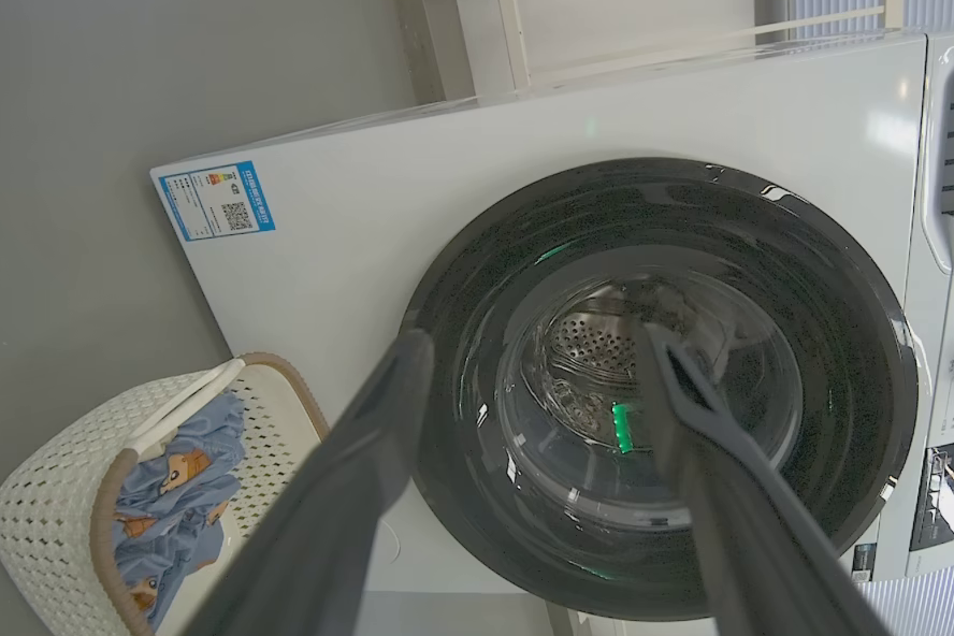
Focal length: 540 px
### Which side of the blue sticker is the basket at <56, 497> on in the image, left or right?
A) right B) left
B) left

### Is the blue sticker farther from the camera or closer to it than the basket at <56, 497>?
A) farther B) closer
A) farther

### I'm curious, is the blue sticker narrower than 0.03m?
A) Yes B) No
B) No

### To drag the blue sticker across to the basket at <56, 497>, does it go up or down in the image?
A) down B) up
A) down

